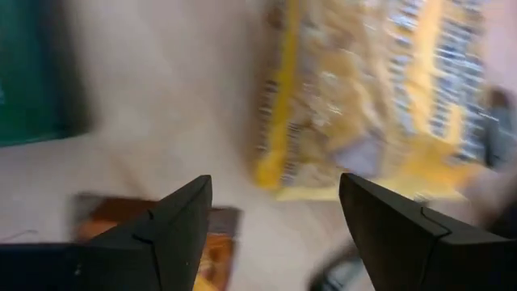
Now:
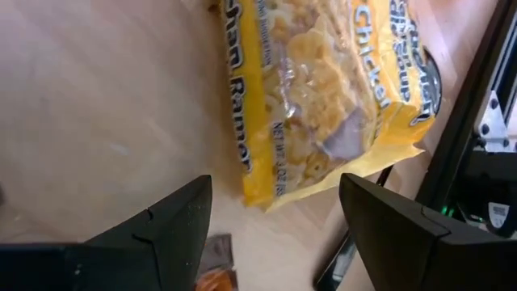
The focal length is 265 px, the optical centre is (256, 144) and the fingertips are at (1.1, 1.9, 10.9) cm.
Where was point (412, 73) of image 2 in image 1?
[457, 111]
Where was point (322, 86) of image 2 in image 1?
[342, 102]
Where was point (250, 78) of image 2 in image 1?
[283, 83]
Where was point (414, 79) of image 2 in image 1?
[457, 118]
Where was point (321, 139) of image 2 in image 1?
[333, 148]
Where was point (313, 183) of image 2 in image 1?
[321, 185]
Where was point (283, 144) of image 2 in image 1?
[297, 143]
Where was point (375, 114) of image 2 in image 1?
[397, 140]
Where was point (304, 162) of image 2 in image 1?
[312, 163]
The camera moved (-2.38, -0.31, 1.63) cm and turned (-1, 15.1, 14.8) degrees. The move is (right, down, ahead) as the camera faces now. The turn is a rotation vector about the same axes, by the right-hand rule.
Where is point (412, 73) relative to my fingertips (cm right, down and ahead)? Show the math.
Same point in image 1: (457, 111)
Lens distortion: small
Corrected for the turn = (457, 111) rotated by (1, -15.1, -14.8) degrees = (352, 76)
Parallax in x = 352 - 412 = -60 px
Pixels from centre = 352 - 256 = 96 px
Depth = (focal length · move right - pixels from centre · move ahead) / parallax = (265 · (-2.38) - 96 · 1.63) / (-60) = (-630.7 - 156.48) / (-60) = -787.18 / (-60) = 13.1 cm
Right of the camera = (x - centre x) · depth / focal length = (412 - 256) · 13.1 / 265 = 7.7 cm
Down from the camera = (y - centre y) · depth / focal length = (73 - 144) · 13.1 / 265 = -3.5 cm
From the fingertips = (right, down, depth) - fingertips = (7.7, -3.5, 13.1) - (1.1, 1.9, 10.9) = (6.6, -5.4, 2.2) cm
Between the fingers? no
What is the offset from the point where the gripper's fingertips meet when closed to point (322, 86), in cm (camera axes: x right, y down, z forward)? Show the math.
Same point in image 1: (342, 102)
Lens distortion: small
Corrected for the turn = (342, 102) rotated by (1, -15.1, -14.8) degrees = (257, 88)
Parallax in x = 257 - 322 = -65 px
Pixels from centre = 257 - 256 = 1 px
Depth = (focal length · move right - pixels from centre · move ahead) / parallax = (265 · (-2.38) - 1 · 1.63) / (-65) = (-630.7 - 1.63) / (-65) = -632.33 / (-65) = 9.7 cm
Right of the camera = (x - centre x) · depth / focal length = (322 - 256) · 9.7 / 265 = 2.4 cm
Down from the camera = (y - centre y) · depth / focal length = (86 - 144) · 9.7 / 265 = -2.1 cm
From the fingertips = (right, down, depth) - fingertips = (2.4, -2.1, 9.7) - (1.1, 1.9, 10.9) = (1.3, -4.0, -1.2) cm
Between the fingers? no
